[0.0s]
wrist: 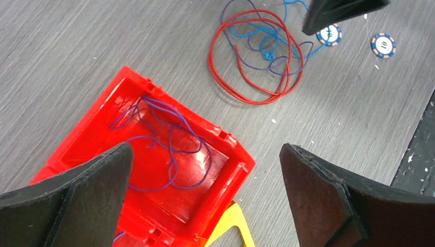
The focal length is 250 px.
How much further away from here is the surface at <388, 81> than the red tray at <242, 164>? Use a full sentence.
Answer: The difference in camera distance, the surface at <388, 81> minus the red tray at <242, 164>, is 93 mm.
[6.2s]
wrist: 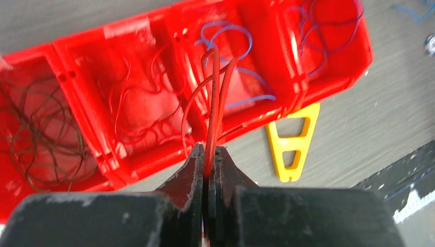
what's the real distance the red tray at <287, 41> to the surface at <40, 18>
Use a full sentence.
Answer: The surface at <40, 18> lies at a distance from the red tray at <287, 41> of about 297 mm.
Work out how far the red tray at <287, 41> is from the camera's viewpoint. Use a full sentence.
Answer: From where the picture was taken, the red tray at <287, 41> is about 300 mm away.
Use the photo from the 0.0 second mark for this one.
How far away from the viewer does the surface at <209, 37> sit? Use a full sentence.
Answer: The depth at the surface at <209, 37> is 351 mm.
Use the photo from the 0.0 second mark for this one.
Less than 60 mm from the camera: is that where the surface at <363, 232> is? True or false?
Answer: False
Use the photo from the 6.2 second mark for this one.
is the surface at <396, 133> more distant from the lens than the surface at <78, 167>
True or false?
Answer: True
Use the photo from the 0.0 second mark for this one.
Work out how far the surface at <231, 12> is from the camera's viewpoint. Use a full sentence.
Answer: Looking through the camera, the surface at <231, 12> is about 361 mm away.
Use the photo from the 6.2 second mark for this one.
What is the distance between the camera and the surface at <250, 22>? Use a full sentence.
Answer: The surface at <250, 22> appears at a camera distance of 341 mm.
